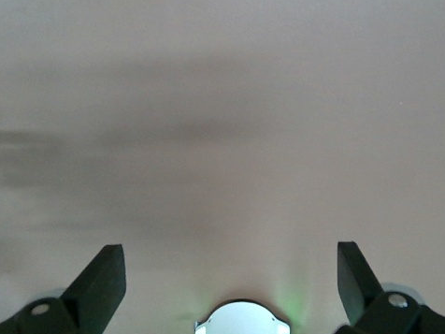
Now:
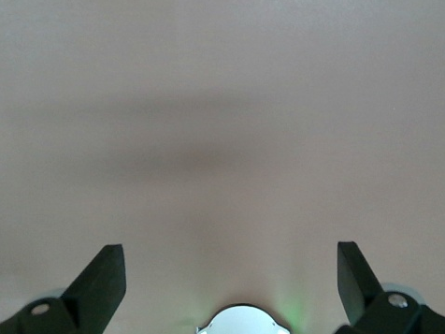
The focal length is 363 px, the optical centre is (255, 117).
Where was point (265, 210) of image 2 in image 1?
[263, 207]
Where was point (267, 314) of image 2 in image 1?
[266, 309]
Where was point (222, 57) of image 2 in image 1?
[217, 49]
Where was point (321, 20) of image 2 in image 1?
[324, 8]
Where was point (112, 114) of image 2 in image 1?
[101, 110]
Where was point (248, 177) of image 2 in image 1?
[246, 174]
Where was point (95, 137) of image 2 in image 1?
[84, 134]
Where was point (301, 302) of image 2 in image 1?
[301, 296]
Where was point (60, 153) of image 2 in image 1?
[47, 151]
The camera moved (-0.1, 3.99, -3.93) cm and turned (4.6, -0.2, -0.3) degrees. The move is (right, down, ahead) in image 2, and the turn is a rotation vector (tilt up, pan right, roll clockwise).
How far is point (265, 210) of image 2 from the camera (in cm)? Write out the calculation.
Match in image 1: (263, 207)
Lens distortion: small
With the camera's turn undone = (263, 207) rotated by (-4.6, 0.2, 0.3) degrees = (264, 239)
Disparity in y = 239 - 210 = 29 px
Pixels from centre = 239 - 117 = 122 px
Depth = (focal length * move down - pixels from centre * move ahead) / disparity = (363 * 3.99 - 122 * (-3.93)) / 29 = (1448.37 - (-479.46)) / 29 = 1927.83 / 29 = 66.5 cm
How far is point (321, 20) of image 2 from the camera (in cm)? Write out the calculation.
Match in image 1: (324, 8)
Lens distortion: small
With the camera's turn undone = (324, 8) rotated by (-4.6, 0.2, 0.3) degrees = (324, 39)
Disparity in y = 39 - 20 = 19 px
Pixels from centre = 39 - 117 = -78 px
Depth = (focal length * move down - pixels from centre * move ahead) / disparity = (363 * 3.99 - (-78) * (-3.93)) / 19 = (1448.37 - 306.54) / 19 = 1141.83 / 19 = 60.1 cm
